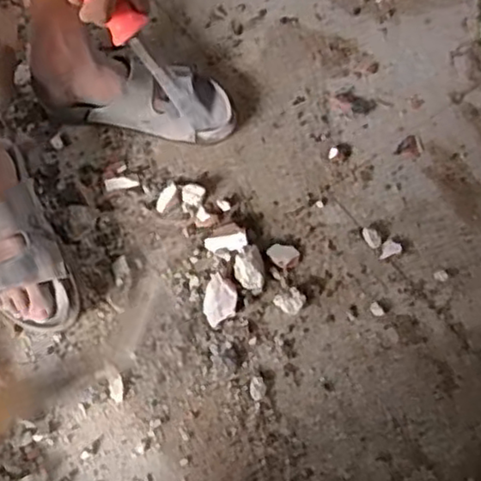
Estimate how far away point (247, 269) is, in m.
0.791
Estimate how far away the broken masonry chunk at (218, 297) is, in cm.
79.2
